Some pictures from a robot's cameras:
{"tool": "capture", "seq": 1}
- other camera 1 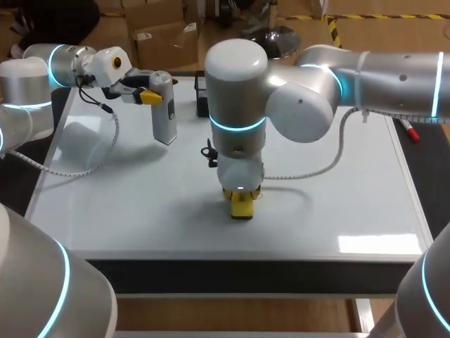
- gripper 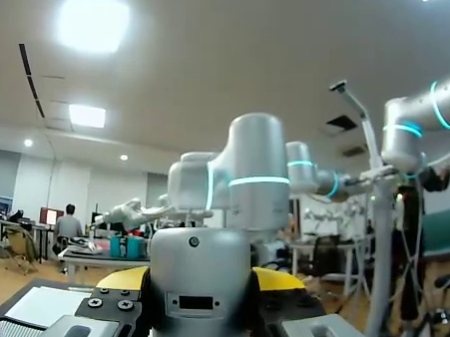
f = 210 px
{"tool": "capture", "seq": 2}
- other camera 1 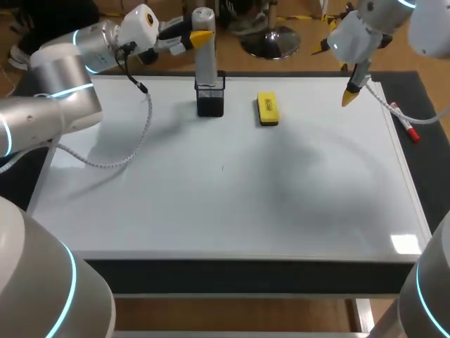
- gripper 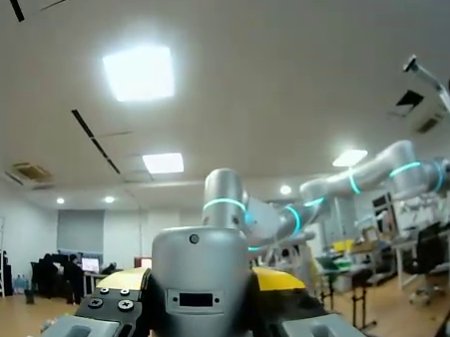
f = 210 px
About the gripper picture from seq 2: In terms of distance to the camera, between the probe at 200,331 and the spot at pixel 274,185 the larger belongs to the spot at pixel 274,185.
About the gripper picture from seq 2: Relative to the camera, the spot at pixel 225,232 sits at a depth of 0.1m.
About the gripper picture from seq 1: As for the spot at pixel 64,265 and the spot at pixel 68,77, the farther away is the spot at pixel 64,265.
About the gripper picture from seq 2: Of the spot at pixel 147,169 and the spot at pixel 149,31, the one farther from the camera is the spot at pixel 147,169.
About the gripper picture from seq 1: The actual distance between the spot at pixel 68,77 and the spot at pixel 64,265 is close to 3.5m.
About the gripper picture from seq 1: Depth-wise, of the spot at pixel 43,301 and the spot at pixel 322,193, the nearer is the spot at pixel 43,301.
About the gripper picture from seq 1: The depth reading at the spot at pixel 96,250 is 1.3m.
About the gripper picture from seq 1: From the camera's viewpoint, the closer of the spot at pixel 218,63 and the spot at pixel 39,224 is the spot at pixel 218,63.
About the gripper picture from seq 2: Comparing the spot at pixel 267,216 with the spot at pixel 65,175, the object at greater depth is the spot at pixel 65,175.
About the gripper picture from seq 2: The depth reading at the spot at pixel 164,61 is 1.6m.
